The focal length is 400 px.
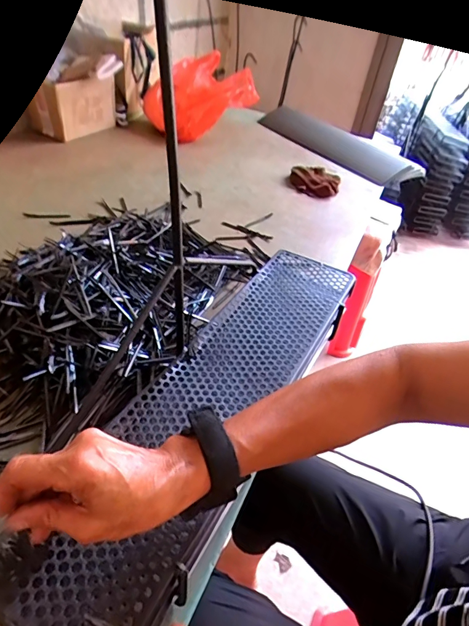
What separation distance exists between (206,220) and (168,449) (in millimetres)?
667

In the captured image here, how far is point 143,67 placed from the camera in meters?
1.19

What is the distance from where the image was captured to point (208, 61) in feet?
3.82

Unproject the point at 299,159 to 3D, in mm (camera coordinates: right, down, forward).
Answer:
(188, -442, 1150)

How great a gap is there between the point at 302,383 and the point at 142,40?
3.940ft

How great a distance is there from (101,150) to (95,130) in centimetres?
10.8

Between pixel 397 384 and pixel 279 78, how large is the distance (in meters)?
1.65

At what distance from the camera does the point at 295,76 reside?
5.648 feet

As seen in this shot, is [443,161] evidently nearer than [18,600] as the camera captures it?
No

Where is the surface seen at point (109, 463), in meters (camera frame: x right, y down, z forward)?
(-0.081, 0.097, 0.257)

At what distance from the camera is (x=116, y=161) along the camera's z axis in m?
1.05

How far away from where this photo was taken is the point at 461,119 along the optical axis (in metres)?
1.68

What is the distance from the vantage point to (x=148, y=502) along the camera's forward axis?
266 mm

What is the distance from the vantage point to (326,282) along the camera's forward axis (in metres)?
0.67

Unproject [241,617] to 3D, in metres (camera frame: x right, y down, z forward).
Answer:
(0.008, 0.329, 0.430)

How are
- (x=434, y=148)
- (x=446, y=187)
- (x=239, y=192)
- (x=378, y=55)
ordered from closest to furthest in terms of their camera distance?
(x=239, y=192), (x=378, y=55), (x=434, y=148), (x=446, y=187)

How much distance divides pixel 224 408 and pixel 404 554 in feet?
0.91

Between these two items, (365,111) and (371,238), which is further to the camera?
(365,111)

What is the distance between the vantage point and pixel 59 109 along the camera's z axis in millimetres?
1065

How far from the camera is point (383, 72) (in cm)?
136.4

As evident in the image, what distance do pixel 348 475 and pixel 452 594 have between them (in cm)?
17.9

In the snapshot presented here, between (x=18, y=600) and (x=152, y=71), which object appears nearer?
(x=18, y=600)

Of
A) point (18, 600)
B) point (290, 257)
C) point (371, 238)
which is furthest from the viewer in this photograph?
point (371, 238)
